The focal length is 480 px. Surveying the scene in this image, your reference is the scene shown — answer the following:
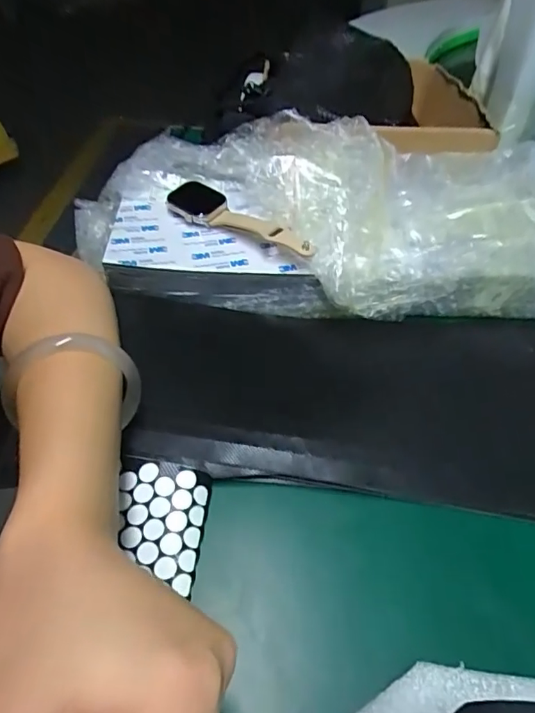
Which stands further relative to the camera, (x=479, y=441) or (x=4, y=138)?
(x=4, y=138)

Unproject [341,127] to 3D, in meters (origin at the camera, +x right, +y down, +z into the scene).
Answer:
(0.058, -0.179, 0.375)

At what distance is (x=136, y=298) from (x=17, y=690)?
0.867 feet

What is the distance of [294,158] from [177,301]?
142mm

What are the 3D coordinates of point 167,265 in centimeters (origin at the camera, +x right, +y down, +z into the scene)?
(-6.9, -6.2, 33.0)

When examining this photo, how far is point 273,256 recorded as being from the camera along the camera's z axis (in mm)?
344

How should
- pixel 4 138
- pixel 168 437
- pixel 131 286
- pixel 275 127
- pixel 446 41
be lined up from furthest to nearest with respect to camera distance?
pixel 4 138 → pixel 446 41 → pixel 275 127 → pixel 131 286 → pixel 168 437

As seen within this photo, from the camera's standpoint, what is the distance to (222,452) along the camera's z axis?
0.260m

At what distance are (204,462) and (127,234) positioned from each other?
184 mm

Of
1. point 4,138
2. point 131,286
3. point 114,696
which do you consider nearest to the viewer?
point 114,696

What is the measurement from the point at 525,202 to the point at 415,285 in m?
0.123

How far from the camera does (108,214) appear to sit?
0.391 m

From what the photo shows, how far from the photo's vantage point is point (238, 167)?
38.1 cm

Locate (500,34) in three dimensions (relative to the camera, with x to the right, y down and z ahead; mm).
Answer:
(228, -316, 470)

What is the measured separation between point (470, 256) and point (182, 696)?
297 millimetres

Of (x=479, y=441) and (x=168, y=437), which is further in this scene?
(x=479, y=441)

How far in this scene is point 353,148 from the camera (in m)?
0.357

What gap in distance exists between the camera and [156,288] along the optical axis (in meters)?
0.338

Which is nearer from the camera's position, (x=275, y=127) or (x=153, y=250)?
(x=153, y=250)

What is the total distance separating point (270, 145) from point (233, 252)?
0.319ft

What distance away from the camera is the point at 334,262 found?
12.51 inches

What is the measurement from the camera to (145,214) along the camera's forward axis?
0.370 meters

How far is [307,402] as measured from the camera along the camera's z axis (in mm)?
364
